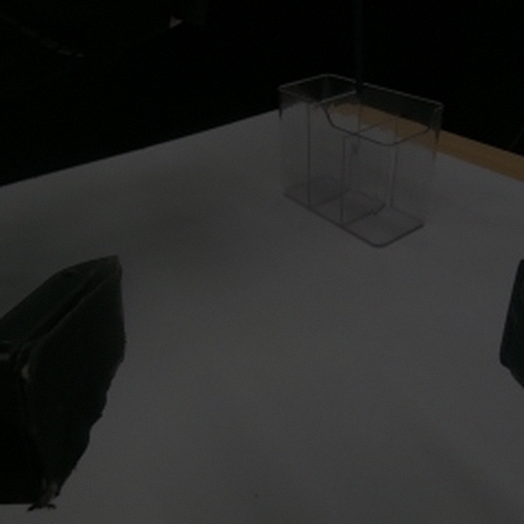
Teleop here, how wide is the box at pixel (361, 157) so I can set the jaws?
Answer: Something like 134 mm.
